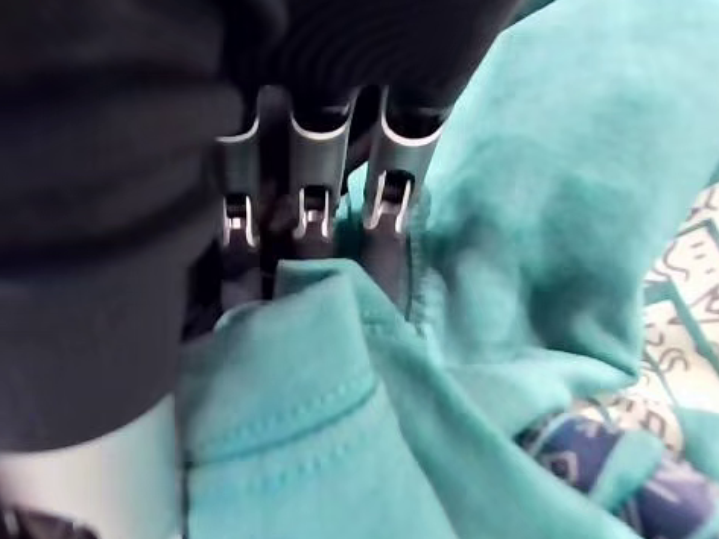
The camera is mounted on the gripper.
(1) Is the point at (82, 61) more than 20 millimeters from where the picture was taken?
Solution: Yes.
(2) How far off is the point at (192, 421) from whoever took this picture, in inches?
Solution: 3.2 inches.
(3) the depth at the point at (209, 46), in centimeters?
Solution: 5.2 centimeters.
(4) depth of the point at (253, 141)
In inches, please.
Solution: 3.5 inches.
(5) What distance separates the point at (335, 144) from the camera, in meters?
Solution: 0.092 meters.
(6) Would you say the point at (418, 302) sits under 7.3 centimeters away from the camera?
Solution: No.
